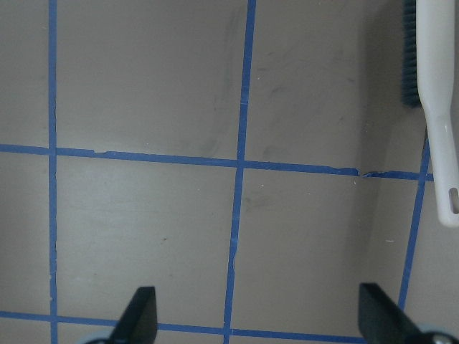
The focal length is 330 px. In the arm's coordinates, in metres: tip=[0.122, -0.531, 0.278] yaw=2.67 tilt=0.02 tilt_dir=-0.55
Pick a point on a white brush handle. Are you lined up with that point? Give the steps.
White brush handle: pixel (434, 13)
Going straight down, the gripper lands at: (244, 196)
Offset right in the picture ≈ 0.203 m
Offset up in the picture ≈ 0.205 m
Picture right, in the arm's axes = (cos(yaw), sin(yaw)) = (cos(2.67), sin(2.67)) = (-0.891, 0.454)
Picture up, in the arm's axes = (-sin(yaw), cos(yaw)) = (-0.454, -0.891)
Move = offset right · picture right + offset up · picture up = 0.203 · (-0.891, 0.454) + 0.205 · (-0.454, -0.891) = (-0.274, -0.090) m
Goal = tip + move = (0.122, -0.531) + (-0.274, -0.090) = (-0.152, -0.621) m
Length of the move = √((-0.274)² + (-0.090)²) = 0.288 m
Lined up (within 0.02 m)? 0.288 ≥ 0.02, so no
